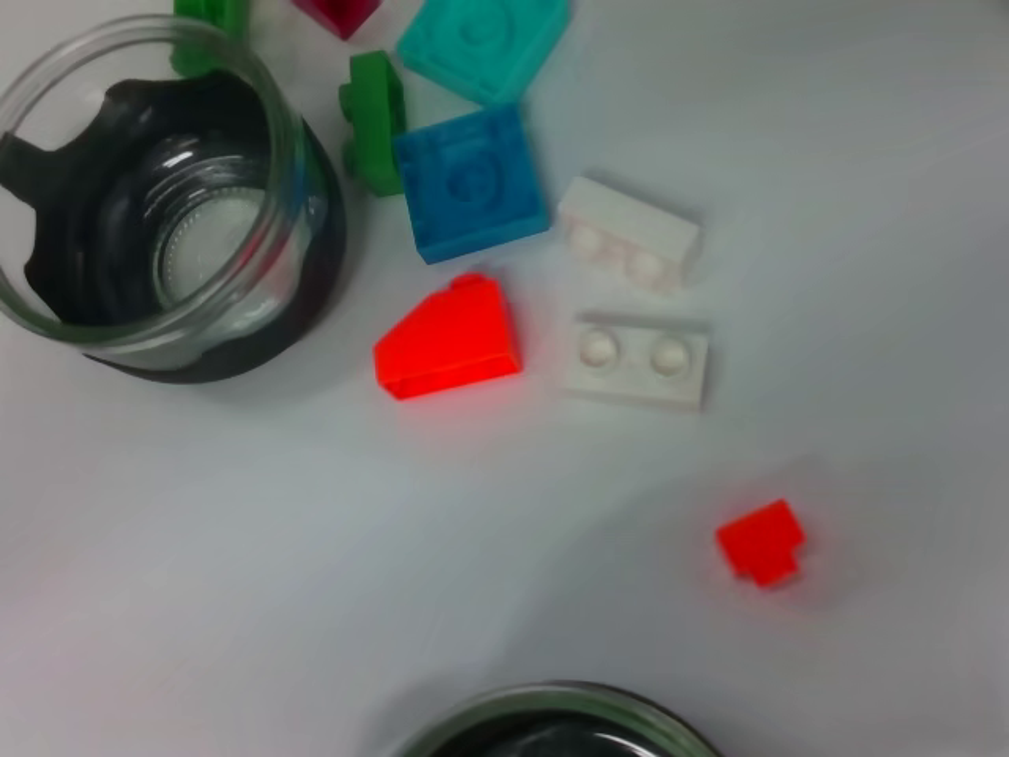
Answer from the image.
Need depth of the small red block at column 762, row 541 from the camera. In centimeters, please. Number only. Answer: 19.8
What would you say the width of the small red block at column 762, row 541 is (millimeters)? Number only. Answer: 17
